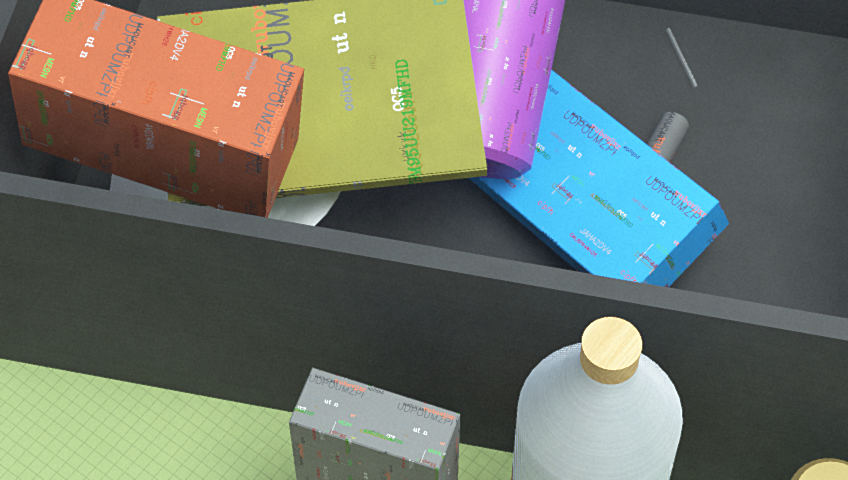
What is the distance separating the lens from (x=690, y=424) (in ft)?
3.912

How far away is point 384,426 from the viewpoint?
43.05 inches

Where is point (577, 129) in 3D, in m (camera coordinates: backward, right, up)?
(-1.331, 0.106, 0.076)

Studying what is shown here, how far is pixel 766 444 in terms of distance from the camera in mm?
1194

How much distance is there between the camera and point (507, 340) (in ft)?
3.772

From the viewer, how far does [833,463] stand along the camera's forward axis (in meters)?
1.126

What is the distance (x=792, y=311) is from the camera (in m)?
1.081

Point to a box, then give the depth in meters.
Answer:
(607, 196), 1.303 meters

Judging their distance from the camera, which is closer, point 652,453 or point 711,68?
point 652,453

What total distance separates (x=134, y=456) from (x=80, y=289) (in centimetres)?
13.4

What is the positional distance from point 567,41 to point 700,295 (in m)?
0.411

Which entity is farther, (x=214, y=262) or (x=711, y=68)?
(x=711, y=68)

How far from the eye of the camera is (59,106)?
1.139m

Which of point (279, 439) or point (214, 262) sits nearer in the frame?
point (214, 262)

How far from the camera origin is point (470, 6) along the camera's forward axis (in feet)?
4.181

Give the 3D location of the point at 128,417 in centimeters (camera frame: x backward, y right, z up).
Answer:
(-129.1, -19.7, -11.8)

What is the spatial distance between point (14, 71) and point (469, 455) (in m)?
0.391

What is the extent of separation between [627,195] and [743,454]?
0.644 feet
